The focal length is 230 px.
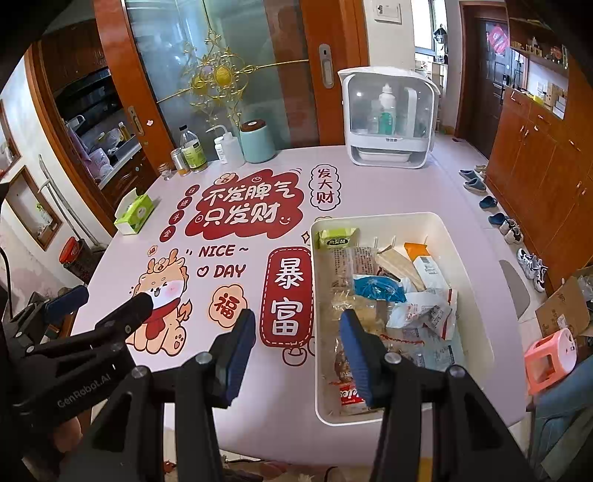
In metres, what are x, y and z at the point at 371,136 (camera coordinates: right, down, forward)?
(0.203, -0.324, 0.535)

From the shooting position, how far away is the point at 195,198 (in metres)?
0.661

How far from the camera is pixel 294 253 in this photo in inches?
18.30

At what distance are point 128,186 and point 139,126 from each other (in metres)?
0.896

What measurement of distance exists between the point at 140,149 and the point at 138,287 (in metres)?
1.612

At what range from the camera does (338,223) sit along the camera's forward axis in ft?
1.277

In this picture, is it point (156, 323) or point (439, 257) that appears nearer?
point (439, 257)

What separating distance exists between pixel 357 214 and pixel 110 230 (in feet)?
5.331

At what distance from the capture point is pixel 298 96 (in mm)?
647

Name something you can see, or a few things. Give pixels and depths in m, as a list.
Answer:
- green tissue box [134, 214]: 0.586 m

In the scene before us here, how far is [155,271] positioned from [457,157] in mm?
2872

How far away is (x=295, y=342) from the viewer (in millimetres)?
349

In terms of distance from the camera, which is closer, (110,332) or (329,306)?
(110,332)

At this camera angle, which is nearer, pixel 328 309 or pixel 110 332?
pixel 110 332

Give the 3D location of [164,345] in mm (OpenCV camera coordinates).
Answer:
(-265, 178, 369)

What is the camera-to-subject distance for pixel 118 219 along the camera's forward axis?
0.566 m

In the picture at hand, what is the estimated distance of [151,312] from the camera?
0.133 metres

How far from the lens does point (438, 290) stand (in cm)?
30.7
